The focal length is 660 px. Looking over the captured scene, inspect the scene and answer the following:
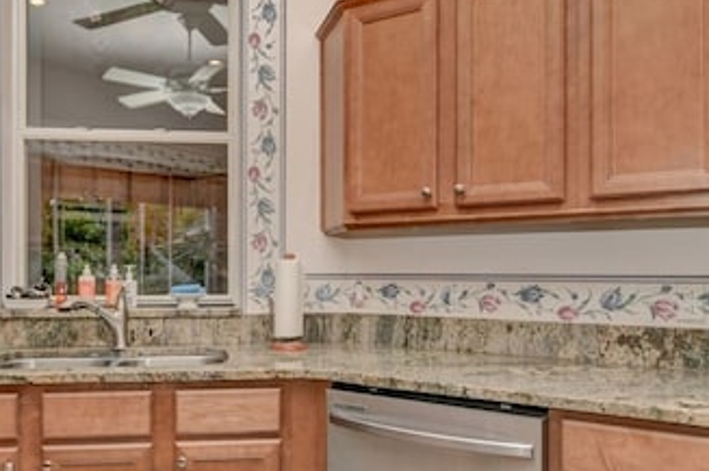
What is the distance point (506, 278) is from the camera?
7.68ft

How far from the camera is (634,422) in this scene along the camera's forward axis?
1.53 m

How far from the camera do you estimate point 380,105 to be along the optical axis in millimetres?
2254

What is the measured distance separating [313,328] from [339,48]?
1046 mm

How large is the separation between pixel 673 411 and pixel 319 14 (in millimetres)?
1901

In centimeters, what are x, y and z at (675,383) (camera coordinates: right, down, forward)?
(81, 38, 179)

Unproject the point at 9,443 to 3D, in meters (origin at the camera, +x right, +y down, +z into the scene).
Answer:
(-0.97, 0.59, 1.73)

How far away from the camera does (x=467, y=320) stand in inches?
93.7

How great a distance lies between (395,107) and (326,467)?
1163 mm

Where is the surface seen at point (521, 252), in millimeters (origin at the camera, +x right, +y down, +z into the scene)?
(552, 65, 2320)

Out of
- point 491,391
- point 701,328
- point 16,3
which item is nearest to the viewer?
point 491,391

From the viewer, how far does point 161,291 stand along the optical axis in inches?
104

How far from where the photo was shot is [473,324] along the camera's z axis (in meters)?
2.37

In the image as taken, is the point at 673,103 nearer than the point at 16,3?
Yes

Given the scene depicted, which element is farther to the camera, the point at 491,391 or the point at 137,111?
the point at 137,111

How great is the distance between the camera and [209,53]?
9.06 ft

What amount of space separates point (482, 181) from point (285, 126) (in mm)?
880

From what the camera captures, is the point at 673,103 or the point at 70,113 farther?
the point at 70,113

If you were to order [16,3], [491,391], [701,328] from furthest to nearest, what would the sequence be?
[16,3] > [701,328] > [491,391]

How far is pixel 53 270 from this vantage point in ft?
8.32

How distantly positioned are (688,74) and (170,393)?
163 centimetres

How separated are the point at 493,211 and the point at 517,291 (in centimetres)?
38

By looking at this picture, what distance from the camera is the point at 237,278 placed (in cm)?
261
